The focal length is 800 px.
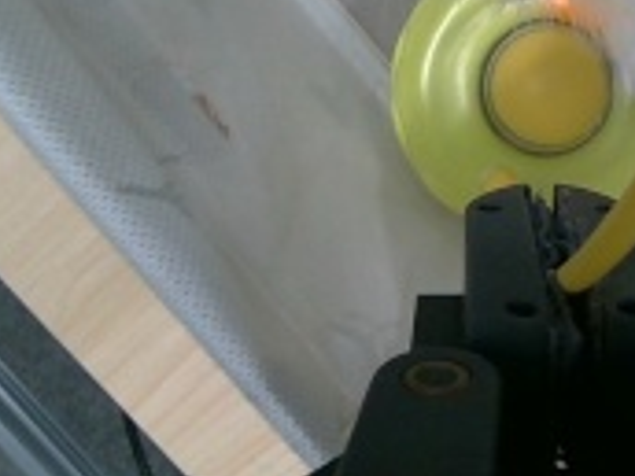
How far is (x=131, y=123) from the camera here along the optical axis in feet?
0.445

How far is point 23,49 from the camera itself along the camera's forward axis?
0.410 ft

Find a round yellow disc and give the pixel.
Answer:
[518, 94]

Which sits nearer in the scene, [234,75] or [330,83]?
[234,75]

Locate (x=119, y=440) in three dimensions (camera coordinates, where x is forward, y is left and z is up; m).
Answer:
(1.165, 0.260, -0.275)

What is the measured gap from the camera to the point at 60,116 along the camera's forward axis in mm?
122

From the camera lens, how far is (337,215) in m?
0.187

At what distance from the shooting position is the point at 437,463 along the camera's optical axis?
6.3 cm

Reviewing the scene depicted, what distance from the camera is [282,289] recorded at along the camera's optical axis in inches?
5.55

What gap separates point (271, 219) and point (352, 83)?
129 mm

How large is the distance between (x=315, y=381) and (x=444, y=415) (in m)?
0.061

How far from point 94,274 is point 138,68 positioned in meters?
0.220

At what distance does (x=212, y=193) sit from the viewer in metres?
0.143

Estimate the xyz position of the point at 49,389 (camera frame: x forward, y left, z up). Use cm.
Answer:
(117.3, 35.2, -20.3)

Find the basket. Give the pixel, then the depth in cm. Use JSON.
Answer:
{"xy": [153, 105], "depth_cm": 14.8}

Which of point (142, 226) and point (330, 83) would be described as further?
point (330, 83)

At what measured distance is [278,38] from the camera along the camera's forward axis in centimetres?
23.9

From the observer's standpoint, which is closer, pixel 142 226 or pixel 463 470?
pixel 463 470
